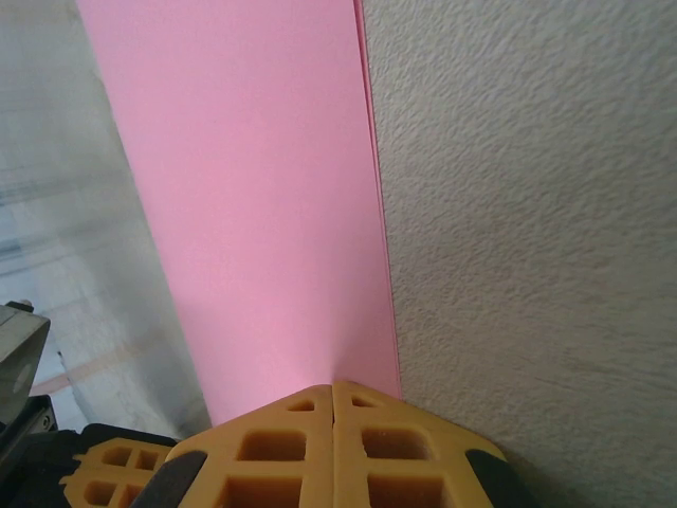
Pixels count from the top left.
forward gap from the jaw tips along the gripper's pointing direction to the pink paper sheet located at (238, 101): 0.018 m
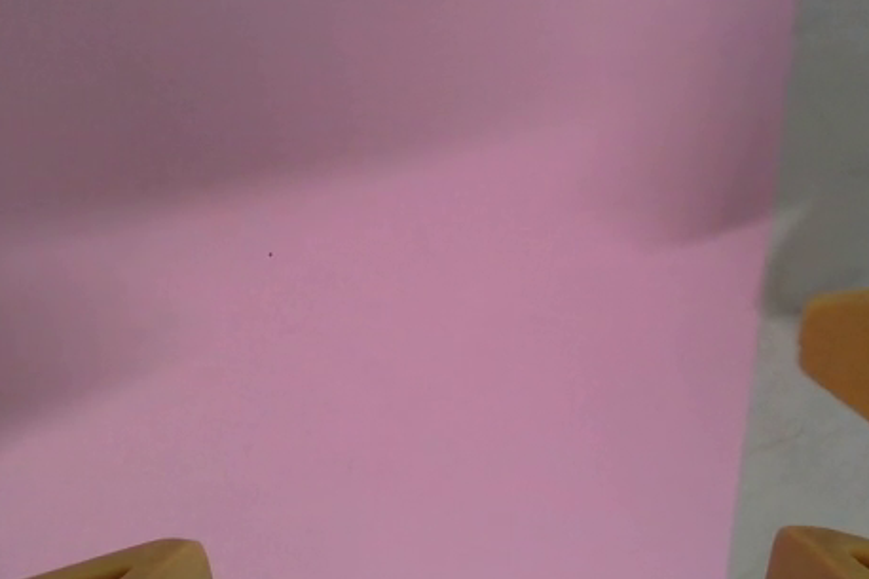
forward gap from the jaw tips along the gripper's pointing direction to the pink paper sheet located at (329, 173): 0.057 m
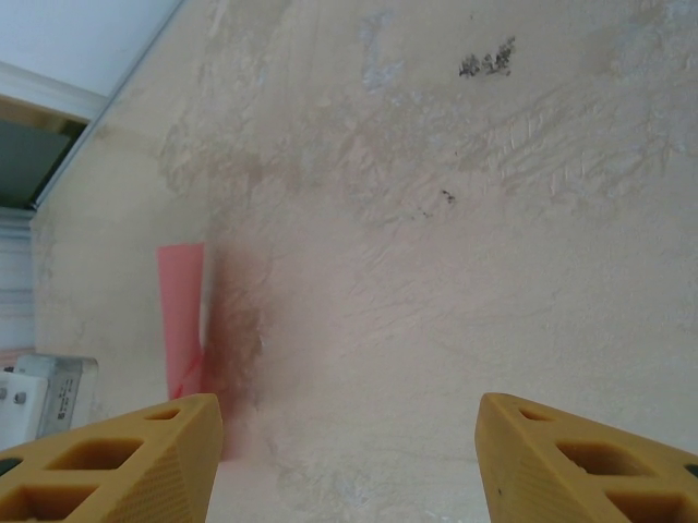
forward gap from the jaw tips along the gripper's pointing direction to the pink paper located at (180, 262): 0.242 m
